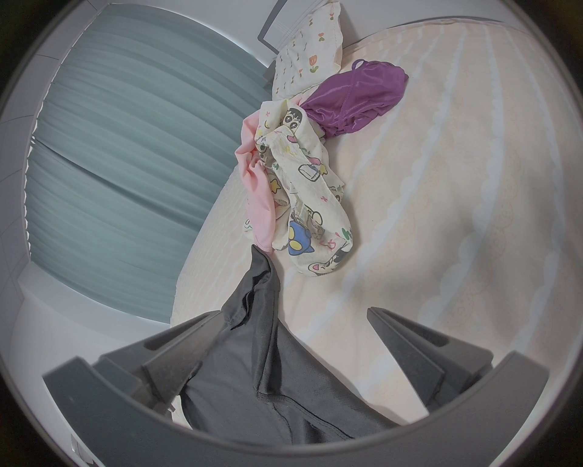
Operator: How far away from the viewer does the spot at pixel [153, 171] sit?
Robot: The depth is 1018 mm.
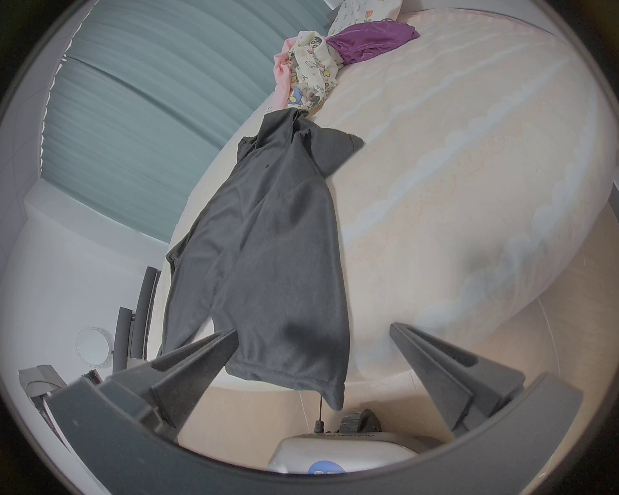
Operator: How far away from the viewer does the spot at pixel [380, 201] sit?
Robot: The depth is 109 mm.
